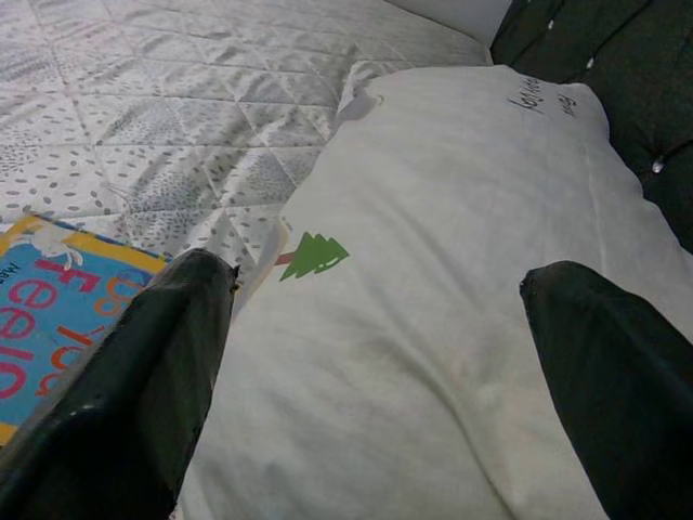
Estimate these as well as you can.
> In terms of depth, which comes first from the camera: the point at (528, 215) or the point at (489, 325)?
It looks like the point at (489, 325) is nearer.
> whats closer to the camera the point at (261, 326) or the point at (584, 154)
It's the point at (261, 326).
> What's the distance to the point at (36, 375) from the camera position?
Its depth is about 27.1 centimetres.
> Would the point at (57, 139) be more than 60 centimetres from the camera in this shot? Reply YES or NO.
NO
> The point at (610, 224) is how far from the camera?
Around 27.5 centimetres.
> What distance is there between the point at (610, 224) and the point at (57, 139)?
Looks like 48.1 centimetres.
